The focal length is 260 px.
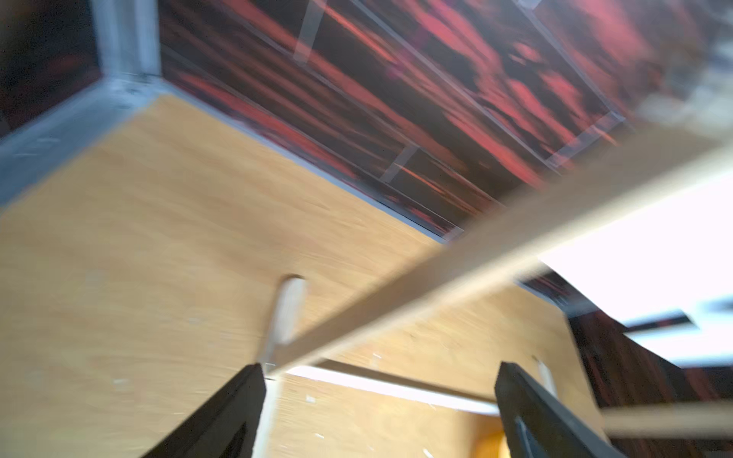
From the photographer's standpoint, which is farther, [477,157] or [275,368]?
[477,157]

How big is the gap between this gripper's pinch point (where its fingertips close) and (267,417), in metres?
0.27

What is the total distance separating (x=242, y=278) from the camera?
34.7 centimetres

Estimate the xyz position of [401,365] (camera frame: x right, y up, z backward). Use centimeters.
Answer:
(4.1, -20.0, -41.0)

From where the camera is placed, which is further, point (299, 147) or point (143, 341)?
point (299, 147)

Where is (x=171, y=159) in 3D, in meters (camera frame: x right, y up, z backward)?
(-0.301, 0.100, -0.377)

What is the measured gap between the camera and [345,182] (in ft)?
1.85

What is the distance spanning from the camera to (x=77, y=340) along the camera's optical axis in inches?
9.48

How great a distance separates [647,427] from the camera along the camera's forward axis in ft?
1.92

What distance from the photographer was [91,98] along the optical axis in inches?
14.46

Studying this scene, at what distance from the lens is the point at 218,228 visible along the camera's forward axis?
0.36 metres

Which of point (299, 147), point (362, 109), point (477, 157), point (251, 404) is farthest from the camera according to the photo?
point (299, 147)

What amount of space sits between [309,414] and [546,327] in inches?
26.55

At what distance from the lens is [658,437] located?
567 mm

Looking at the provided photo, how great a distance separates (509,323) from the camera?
2.034 feet

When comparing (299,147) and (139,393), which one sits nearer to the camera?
(139,393)

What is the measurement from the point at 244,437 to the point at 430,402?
407mm

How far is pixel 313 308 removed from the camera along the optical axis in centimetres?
38.0

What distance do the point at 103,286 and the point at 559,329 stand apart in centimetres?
95.7

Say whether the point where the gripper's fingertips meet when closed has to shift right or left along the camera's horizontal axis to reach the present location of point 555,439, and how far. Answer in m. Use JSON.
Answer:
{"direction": "right", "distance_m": 0.049}

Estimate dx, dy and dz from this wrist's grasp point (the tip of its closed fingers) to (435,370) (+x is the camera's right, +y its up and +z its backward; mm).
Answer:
(102, -171, -345)

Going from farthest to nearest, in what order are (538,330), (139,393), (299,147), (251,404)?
1. (538,330)
2. (299,147)
3. (139,393)
4. (251,404)

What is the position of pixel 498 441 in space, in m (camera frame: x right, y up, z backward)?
(0.203, -0.325, -0.425)

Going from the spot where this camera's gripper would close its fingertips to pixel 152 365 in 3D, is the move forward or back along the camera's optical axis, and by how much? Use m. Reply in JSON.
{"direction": "forward", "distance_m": 0.163}

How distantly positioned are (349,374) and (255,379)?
1.017 feet

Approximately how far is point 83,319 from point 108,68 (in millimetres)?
374

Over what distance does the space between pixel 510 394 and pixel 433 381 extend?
38.8 centimetres
